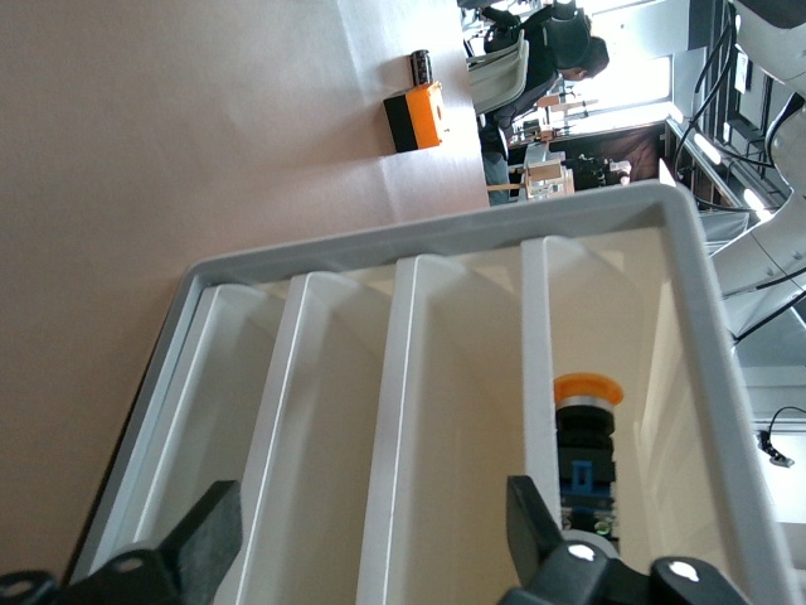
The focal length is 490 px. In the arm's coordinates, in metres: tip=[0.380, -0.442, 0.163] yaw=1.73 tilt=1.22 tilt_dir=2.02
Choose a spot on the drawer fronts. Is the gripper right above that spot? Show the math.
Drawer fronts: pixel (373, 555)
Where the gripper would land: (42, 473)
Error right in the image ≈ 0.037 m
Error up in the image ≈ -0.031 m
Image right, in the arm's axes = (cos(yaw), sin(yaw)) = (cos(1.73), sin(1.73)) = (-0.159, 0.987)
Image up, in the arm's axes = (-sin(yaw), cos(yaw)) = (-0.987, -0.159)
Move = error right × image right + error up × image up = 0.037 × (-0.159, 0.987) + (-0.031) × (-0.987, -0.159) = (0.025, 0.041) m
Target = tip + move = (0.380, -0.442) + (0.025, 0.041) = (0.405, -0.401) m
Distance to move = √(0.025² + 0.041²) = 0.048 m
Lined up (within 0.02 m)? 0.048 ≥ 0.02, so no
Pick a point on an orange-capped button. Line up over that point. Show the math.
Orange-capped button: pixel (586, 427)
Where the gripper would land: (42, 473)
Error right in the image ≈ 0.102 m
Error up in the image ≈ 0.016 m
Image right, in the arm's axes = (cos(yaw), sin(yaw)) = (cos(1.73), sin(1.73)) = (-0.159, 0.987)
Image up, in the arm's axes = (-sin(yaw), cos(yaw)) = (-0.987, -0.159)
Move = error right × image right + error up × image up = 0.102 × (-0.159, 0.987) + 0.016 × (-0.987, -0.159) = (-0.032, 0.098) m
Target = tip + move = (0.380, -0.442) + (-0.032, 0.098) = (0.348, -0.344) m
Distance to move = √((-0.032)² + 0.098²) = 0.103 m
Lined up before moving (within 0.02 m)? 0.103 ≥ 0.02, so no
